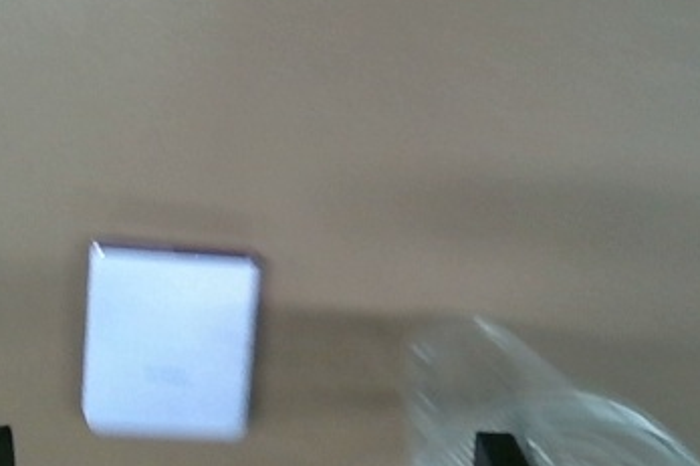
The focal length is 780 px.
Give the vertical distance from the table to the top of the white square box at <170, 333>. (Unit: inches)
Approximately 0.7 inches
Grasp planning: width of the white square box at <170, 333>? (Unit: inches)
Approximately 3.0 inches
